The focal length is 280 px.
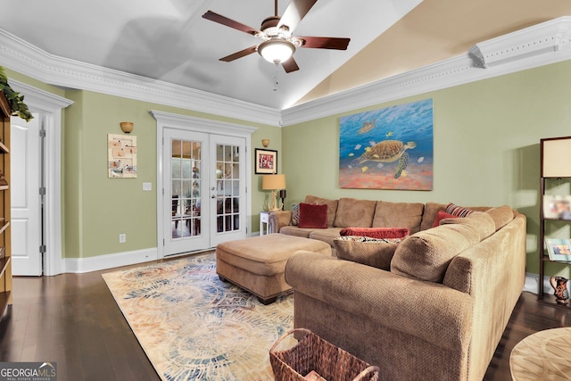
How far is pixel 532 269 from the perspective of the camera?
3.01 meters

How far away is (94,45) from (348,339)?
161 inches

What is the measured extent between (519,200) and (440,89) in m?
1.64

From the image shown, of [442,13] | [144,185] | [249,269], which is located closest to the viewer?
[249,269]

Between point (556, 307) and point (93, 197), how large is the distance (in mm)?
5342

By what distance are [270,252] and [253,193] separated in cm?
291

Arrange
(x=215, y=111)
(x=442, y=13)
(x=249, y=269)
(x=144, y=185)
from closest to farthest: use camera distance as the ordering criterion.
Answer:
(x=249, y=269)
(x=442, y=13)
(x=144, y=185)
(x=215, y=111)

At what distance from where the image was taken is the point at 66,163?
3695 millimetres

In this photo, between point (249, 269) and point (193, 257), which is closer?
point (249, 269)

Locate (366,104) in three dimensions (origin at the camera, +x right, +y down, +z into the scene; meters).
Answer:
(1.28, -1.36, 4.44)

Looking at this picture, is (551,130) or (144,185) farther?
(144,185)

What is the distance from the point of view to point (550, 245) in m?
2.70

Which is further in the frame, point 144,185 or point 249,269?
point 144,185

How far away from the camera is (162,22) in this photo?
3.16 m

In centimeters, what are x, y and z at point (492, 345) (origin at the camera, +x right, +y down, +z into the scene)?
(124, 93, 167)

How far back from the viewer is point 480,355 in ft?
4.52

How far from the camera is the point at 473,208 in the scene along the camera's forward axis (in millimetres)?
3209

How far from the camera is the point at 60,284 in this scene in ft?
10.6

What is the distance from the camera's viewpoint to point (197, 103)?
4.73m

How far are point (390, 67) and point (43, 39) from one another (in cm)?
434

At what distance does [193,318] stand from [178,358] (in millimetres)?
527

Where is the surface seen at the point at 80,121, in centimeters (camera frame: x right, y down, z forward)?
(-269, -90, 366)

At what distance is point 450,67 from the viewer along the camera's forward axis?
3.50m
